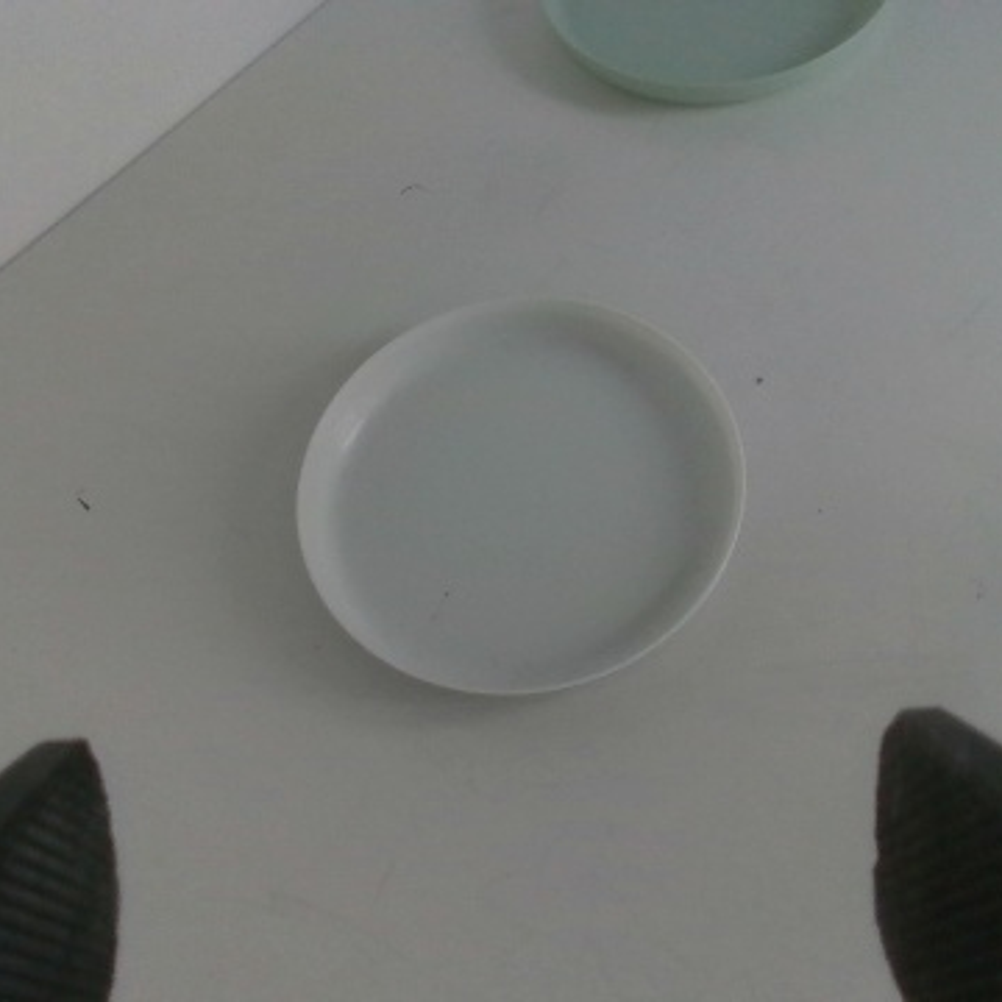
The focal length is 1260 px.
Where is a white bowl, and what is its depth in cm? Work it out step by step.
Position in the image: (516, 496)
Edges: (296, 498), (744, 498)
Apparent span = 744 - 296 = 448 px
True span ≈ 19.0 cm
Depth = focal length × true span / apparent span = 1260 × 19.0 / 448 = 53.4 cm
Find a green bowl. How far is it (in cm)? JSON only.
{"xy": [716, 40], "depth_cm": 67.8}
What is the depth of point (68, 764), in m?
0.11
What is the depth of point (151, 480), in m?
0.59
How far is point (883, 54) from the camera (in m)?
0.65
